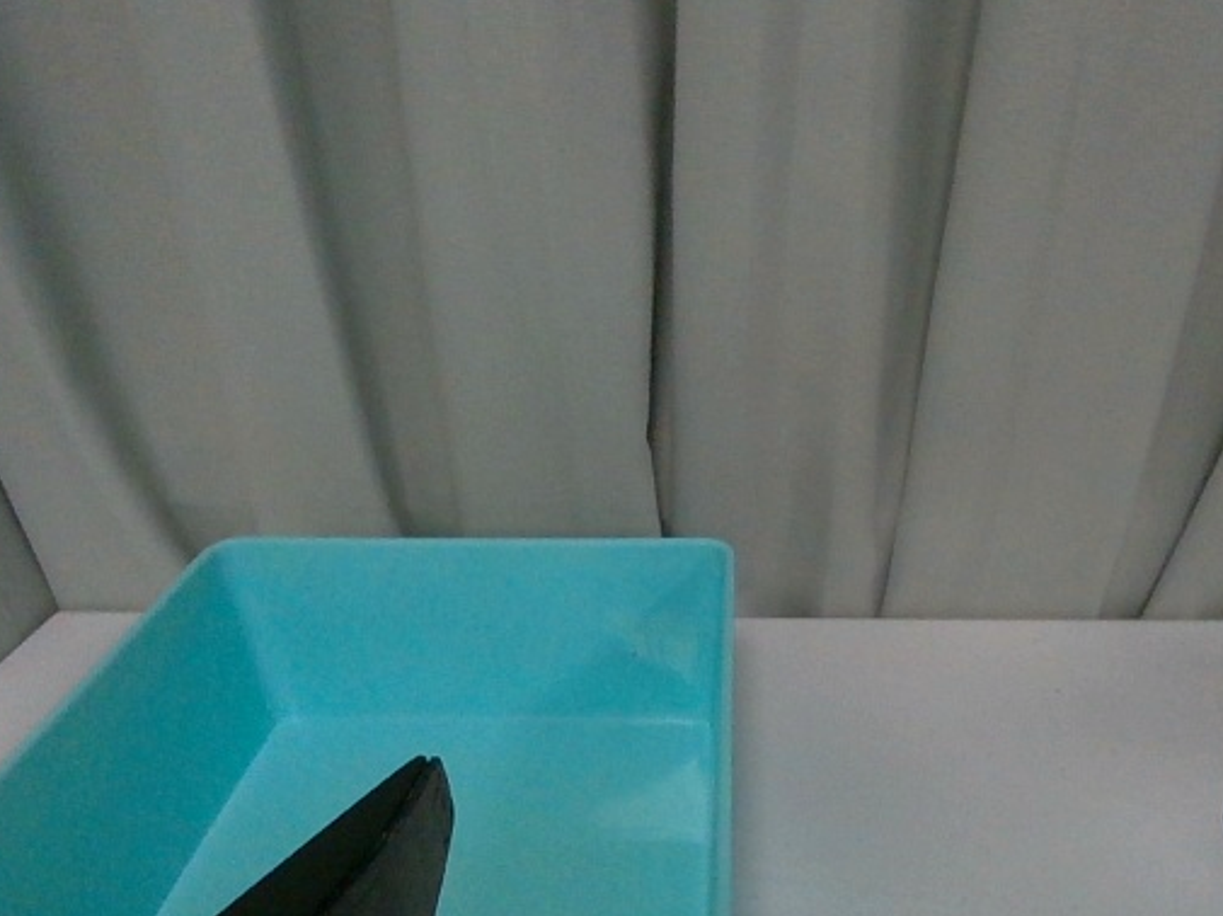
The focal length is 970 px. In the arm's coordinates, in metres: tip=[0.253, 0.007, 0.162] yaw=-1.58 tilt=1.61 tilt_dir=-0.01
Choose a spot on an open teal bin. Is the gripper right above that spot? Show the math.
Open teal bin: at (107, 764)
Spot straight below the gripper: below the image
Offset right in the image ≈ -0.249 m
Offset up in the image ≈ 0.212 m
Image right, in the arm's axes = (cos(yaw), sin(yaw)) = (cos(-1.58), sin(-1.58)) = (-0.009, -1.000)
Image up, in the arm's axes = (-sin(yaw), cos(yaw)) = (1.000, -0.009)
Move = offset right × image right + offset up × image up = -0.249 × (-0.009, -1.000) + 0.212 × (1.000, -0.009) = (0.214, 0.247) m
Target = tip + move = (0.253, 0.007) + (0.214, 0.247) = (0.467, 0.254) m
Distance to move = √(0.214² + 0.247²) = 0.327 m
Lined up (within 0.02 m)? 0.327 ≥ 0.02, so no
